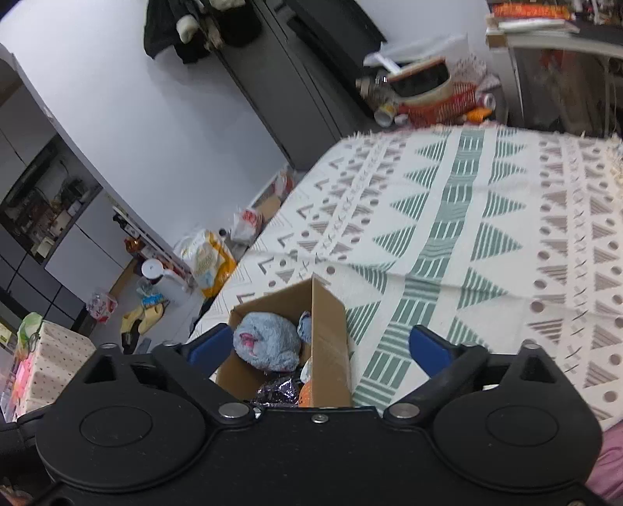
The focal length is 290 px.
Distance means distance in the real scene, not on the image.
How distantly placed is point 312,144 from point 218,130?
0.544m

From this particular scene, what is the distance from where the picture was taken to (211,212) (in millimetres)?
1486

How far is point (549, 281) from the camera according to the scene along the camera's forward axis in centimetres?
28.6

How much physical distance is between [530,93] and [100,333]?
3.040 meters

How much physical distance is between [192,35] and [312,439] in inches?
56.52

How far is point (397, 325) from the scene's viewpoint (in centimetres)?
37.0

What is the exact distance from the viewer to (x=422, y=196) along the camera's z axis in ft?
1.641

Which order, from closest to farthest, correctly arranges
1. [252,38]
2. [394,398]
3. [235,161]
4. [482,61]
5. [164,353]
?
[164,353], [394,398], [482,61], [252,38], [235,161]

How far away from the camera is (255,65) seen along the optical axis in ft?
4.181

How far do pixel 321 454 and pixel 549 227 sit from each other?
0.445m

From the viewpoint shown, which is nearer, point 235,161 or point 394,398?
point 394,398

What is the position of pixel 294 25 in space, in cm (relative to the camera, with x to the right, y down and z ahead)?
(-7.6, -68.7, 66.1)

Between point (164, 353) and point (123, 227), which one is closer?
point (164, 353)

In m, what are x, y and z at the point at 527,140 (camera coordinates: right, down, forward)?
(0.413, -0.232, 0.436)

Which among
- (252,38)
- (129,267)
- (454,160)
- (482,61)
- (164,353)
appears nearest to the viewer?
(164,353)

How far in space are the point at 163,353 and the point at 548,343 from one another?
35.9 centimetres

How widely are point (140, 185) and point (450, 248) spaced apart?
135.3 centimetres

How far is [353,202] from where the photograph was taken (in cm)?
58.7

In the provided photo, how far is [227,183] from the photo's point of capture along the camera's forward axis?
5.030ft

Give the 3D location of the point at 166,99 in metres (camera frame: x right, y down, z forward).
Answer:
(-0.772, -0.793, 1.165)

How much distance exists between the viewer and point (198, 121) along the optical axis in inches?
52.36

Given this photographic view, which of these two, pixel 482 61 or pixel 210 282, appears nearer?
pixel 482 61

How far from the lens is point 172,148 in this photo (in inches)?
49.56
